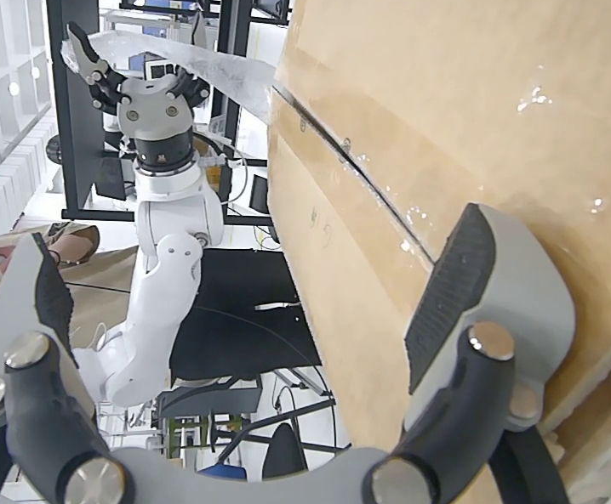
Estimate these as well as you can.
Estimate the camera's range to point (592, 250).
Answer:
about 8.6 cm
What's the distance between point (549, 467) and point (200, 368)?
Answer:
about 94.4 cm
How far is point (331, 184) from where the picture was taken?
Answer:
about 22.0 cm
